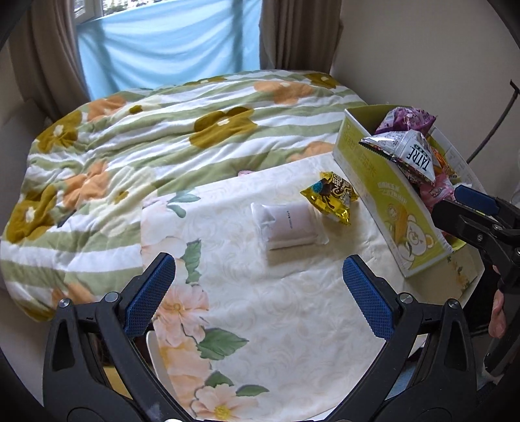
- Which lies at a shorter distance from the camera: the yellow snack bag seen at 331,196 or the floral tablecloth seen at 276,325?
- The floral tablecloth
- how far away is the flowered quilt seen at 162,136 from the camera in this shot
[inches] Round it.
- 28 in
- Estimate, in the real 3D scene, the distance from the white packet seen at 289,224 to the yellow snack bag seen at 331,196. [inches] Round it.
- 3 in
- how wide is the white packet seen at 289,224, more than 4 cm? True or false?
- True
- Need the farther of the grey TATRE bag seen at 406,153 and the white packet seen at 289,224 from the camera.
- The white packet
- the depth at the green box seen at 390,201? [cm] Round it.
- 27 cm
